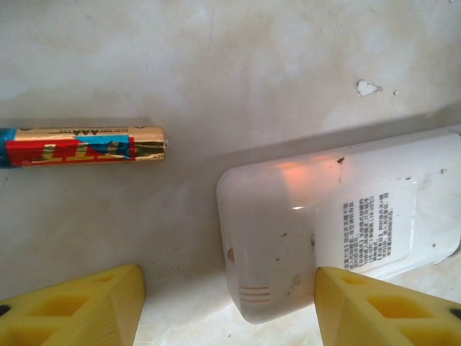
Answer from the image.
Horizontally in the frame, is the hand to the right or left of the white remote control at (x=324, y=231)?
A: right B: left
=> B
Judging by the image, which way, down or up, should the white remote control at (x=324, y=231) go to reach the batteries at (x=79, y=144)?
A: up B: down
=> A
Quick one: in the image, is the white remote control at (x=324, y=231) right of the batteries at (x=79, y=144) or left of it?
A: right B: left
=> A
